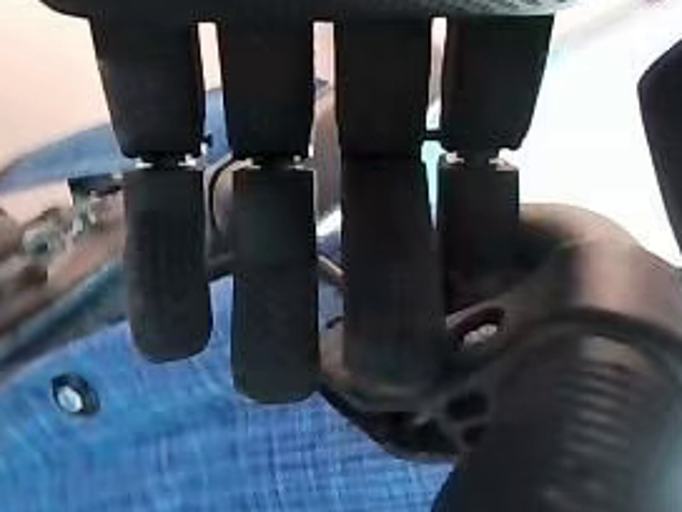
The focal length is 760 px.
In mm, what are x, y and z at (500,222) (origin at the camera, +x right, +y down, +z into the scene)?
(28, -6, 133)

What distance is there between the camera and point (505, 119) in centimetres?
13.2

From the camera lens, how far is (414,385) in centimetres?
11.7

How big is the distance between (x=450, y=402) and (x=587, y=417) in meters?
0.034

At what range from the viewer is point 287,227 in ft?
0.434

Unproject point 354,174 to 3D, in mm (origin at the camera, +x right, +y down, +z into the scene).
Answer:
(2, -14, 130)

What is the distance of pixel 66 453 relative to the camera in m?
0.296

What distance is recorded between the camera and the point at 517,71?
124 mm

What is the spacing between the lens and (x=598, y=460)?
0.244 feet

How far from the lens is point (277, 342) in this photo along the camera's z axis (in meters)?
0.127

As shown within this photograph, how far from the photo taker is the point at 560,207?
14.2cm

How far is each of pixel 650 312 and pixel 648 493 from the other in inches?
1.30

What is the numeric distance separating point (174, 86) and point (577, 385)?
9.1 centimetres

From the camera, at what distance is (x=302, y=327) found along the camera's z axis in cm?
12.8

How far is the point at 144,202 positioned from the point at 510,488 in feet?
0.321

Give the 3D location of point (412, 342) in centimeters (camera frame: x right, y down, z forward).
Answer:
(1.1, 1.3, 11.8)

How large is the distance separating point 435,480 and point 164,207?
10.0 centimetres
